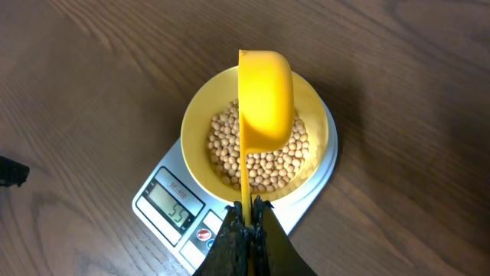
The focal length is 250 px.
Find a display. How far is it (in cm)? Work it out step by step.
Pixel: (171, 207)
Edges: (153, 189), (184, 221)
Span in the image = √((184 − 153)² + (221 − 189)²) = 45 px
Physical span ≈ 5.0 cm
Distance from the camera = focal length × physical span ÷ span in the image = 250 × 5.0 ÷ 45 = 27.8 cm
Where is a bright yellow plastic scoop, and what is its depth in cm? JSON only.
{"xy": [266, 100], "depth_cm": 11.9}
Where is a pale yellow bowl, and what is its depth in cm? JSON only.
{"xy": [217, 93], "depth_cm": 22.8}
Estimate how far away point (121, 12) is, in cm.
38.8
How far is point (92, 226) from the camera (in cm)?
29.4
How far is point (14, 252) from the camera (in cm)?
30.6
